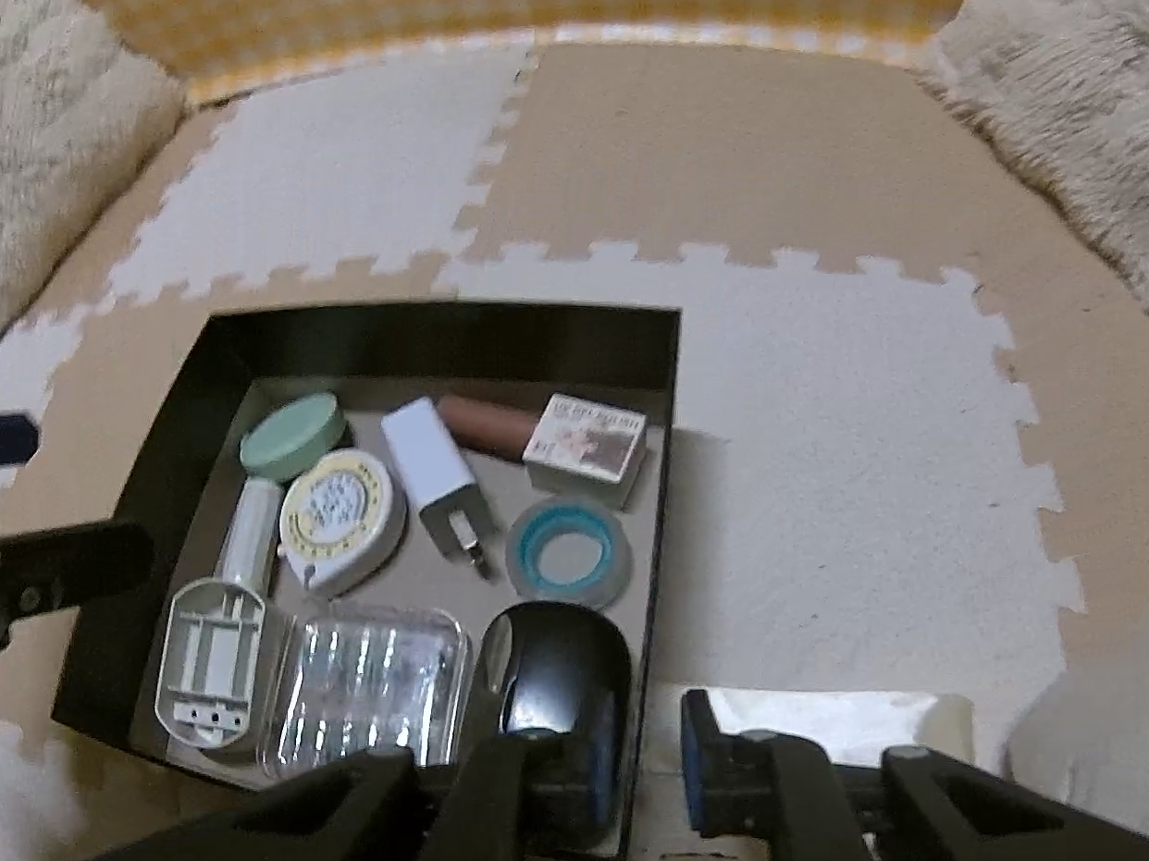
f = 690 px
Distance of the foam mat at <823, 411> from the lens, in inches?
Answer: 11.4 in
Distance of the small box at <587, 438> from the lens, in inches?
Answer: 10.0 in
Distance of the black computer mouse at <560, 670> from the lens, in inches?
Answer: 8.1 in
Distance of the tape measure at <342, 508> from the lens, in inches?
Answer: 9.6 in
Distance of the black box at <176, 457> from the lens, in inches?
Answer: 8.8 in
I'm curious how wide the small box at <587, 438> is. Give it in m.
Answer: 0.043 m
